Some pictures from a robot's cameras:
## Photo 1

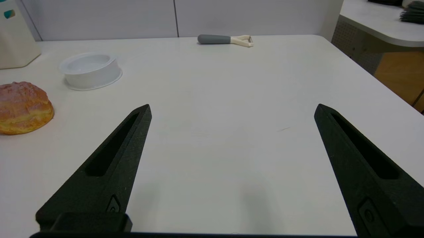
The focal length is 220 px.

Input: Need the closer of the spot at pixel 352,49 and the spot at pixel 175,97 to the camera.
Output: spot at pixel 175,97
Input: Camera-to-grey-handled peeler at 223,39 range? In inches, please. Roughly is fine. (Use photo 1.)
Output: 22
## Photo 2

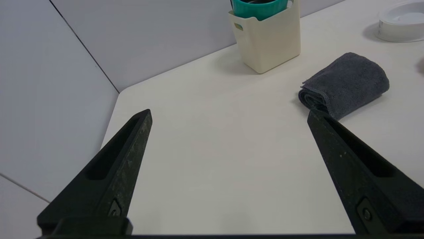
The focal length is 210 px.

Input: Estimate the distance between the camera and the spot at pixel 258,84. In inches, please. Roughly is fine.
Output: 17
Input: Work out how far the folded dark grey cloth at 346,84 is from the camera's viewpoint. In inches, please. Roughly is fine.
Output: 12
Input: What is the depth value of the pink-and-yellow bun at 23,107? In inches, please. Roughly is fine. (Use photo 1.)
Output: 11
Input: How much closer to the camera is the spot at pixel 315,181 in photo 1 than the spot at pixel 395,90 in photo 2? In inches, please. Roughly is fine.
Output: 3
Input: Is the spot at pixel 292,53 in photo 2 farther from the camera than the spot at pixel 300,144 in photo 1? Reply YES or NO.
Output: YES
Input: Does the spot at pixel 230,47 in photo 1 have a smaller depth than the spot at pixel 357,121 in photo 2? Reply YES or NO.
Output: NO
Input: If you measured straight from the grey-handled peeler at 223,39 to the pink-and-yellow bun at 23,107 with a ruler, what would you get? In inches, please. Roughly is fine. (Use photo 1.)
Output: 17
